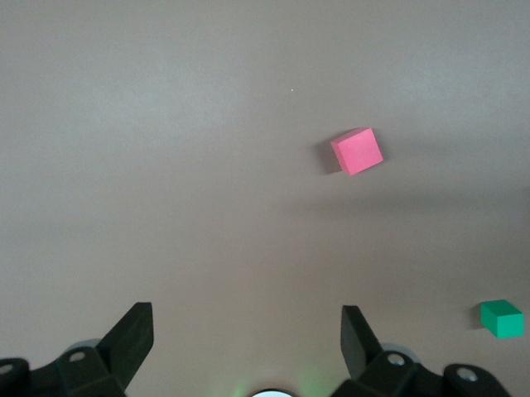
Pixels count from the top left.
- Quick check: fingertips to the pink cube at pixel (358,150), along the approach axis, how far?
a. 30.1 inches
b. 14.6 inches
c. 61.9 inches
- b.
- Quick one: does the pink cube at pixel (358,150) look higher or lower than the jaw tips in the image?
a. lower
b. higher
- b.
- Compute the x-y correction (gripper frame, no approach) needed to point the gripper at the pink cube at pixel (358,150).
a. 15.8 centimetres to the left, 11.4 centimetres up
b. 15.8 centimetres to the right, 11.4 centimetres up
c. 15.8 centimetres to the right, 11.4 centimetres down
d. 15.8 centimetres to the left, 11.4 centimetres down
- b.
